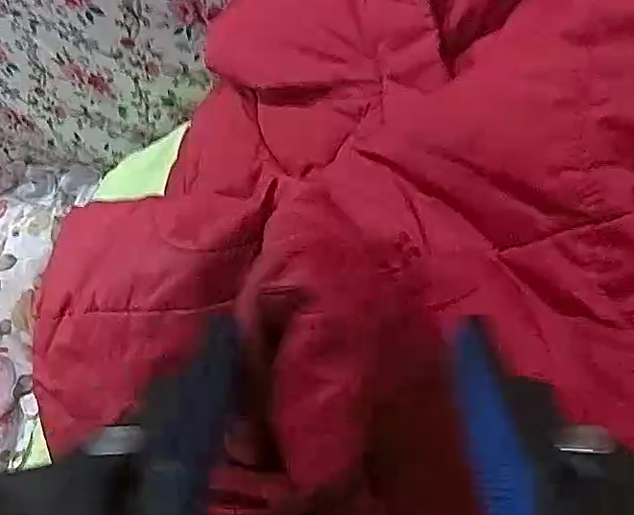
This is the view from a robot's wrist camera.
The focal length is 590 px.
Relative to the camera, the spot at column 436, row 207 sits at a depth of 7.8 in.
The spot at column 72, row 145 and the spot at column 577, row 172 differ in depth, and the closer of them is the spot at column 577, row 172.
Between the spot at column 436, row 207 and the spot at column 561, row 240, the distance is 1.8 in.
